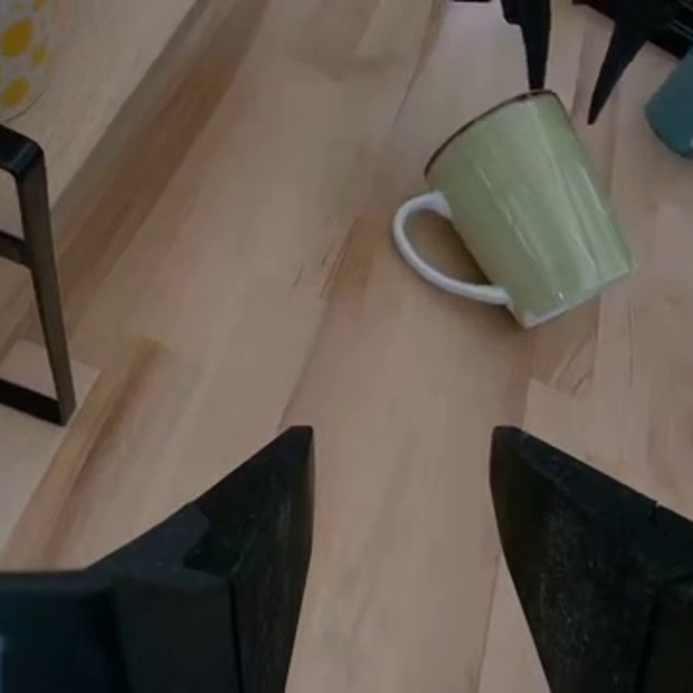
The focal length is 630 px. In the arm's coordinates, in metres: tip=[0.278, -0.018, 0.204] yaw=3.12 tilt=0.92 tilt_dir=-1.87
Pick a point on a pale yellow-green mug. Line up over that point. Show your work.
Pale yellow-green mug: at (520, 199)
Where the gripper would land: (222, 614)
Error right in the picture: about 0.131 m
Error up in the picture: about 0.217 m
Picture right, in the arm's axes = (cos(yaw), sin(yaw)) = (cos(3.12), sin(3.12)) = (-1.000, 0.022)
Picture up, in the arm's axes = (-sin(yaw), cos(yaw)) = (-0.022, -1.000)
Move = error right * picture right + error up * picture up = 0.131 * (-1.000, 0.022) + 0.217 * (-0.022, -1.000) = (-0.136, -0.214) m
Target = tip + move = (0.278, -0.018) + (-0.136, -0.214) = (0.142, -0.232) m
Length of the move = sqrt((-0.136)^2 + (-0.214)^2) = 0.254 m
Already lined up (within 0.02 m)? 0.254 >= 0.02, so no
